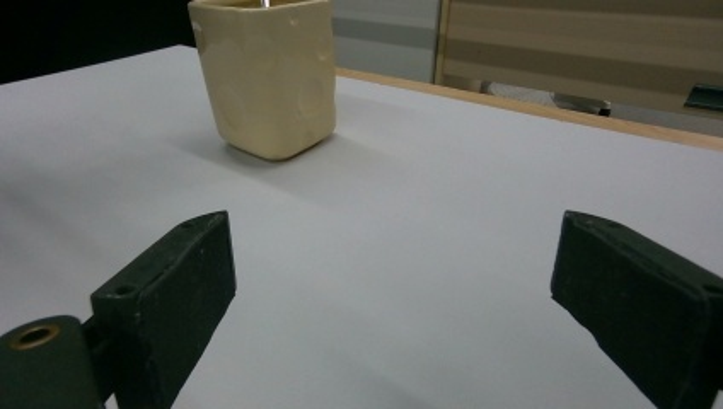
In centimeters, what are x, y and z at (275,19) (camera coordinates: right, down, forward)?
(-5.4, -11.6, 23.2)

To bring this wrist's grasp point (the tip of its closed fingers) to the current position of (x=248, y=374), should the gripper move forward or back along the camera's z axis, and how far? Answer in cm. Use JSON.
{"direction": "forward", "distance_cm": 3.7}

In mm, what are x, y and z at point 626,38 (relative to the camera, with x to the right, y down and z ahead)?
(792, -494, 1095)

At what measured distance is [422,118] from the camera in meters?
0.36

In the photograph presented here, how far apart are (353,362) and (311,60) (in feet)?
0.68

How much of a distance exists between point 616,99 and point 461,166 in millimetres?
1220

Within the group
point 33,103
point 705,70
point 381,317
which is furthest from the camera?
point 705,70

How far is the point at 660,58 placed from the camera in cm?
107.5

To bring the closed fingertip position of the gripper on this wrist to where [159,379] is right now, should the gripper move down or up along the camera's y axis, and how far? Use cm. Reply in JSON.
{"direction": "down", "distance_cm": 2.3}

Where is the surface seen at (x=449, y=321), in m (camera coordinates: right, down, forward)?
(0.041, 0.054, 0.169)

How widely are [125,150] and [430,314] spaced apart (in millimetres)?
290

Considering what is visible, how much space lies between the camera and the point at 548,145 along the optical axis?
12.25 inches

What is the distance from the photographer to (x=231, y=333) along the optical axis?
16.5cm

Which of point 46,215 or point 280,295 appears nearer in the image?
point 280,295

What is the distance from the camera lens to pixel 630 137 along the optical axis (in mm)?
319

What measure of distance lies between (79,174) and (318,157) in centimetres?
18.2

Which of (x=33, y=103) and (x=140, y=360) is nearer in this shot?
(x=140, y=360)

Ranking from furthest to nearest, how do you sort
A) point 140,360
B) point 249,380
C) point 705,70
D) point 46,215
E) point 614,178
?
point 705,70
point 614,178
point 46,215
point 249,380
point 140,360

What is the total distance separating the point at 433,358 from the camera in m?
0.15

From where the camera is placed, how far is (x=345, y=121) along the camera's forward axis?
358 mm

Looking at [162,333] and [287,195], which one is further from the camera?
[287,195]

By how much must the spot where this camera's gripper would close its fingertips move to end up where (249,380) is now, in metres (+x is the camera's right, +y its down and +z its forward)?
(-0.053, 0.064, 0.034)

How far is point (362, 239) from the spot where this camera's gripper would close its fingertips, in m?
0.10

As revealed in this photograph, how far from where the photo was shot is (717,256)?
20.1cm

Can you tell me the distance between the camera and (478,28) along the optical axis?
4.331ft

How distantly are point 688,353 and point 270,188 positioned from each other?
23.5 centimetres

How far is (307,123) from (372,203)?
0.09 meters
